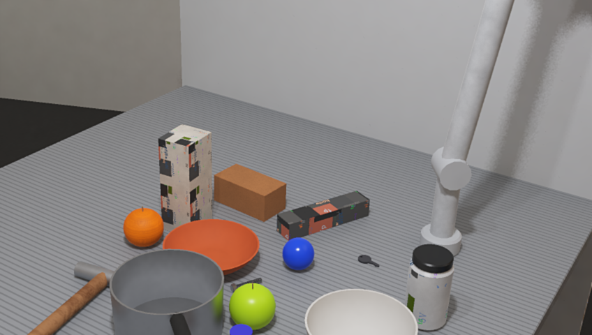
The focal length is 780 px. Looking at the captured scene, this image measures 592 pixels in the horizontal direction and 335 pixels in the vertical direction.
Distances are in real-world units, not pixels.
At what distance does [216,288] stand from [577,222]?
770 millimetres

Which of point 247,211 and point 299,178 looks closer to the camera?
point 247,211

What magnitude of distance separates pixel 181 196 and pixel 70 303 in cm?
29.3

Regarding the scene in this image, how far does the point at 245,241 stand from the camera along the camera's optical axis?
141.8cm

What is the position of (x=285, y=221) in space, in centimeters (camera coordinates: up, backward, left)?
(-10.1, -145.7, 2.0)

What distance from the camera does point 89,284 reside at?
1.277 m

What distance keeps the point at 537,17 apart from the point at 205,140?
71.3cm

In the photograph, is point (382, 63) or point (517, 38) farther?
point (382, 63)

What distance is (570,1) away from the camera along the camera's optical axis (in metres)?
1.528

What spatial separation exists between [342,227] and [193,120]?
1.958ft

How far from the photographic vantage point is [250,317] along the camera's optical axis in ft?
3.916

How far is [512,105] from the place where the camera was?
5.485 feet

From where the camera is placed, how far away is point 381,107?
6.057ft

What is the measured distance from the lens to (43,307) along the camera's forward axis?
1.260 metres

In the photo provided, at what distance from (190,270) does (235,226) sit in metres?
0.194

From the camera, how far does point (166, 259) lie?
4.125ft

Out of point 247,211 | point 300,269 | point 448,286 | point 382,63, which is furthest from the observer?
point 382,63

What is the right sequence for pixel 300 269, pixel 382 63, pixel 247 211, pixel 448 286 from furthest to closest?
pixel 382 63 → pixel 247 211 → pixel 300 269 → pixel 448 286

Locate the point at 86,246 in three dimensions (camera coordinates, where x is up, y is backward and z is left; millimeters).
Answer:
(-143, -1424, 380)

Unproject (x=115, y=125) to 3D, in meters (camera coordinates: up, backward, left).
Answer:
(0.102, -1.899, 0.437)

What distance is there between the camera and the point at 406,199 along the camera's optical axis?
162.6cm

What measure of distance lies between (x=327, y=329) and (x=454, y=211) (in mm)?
350
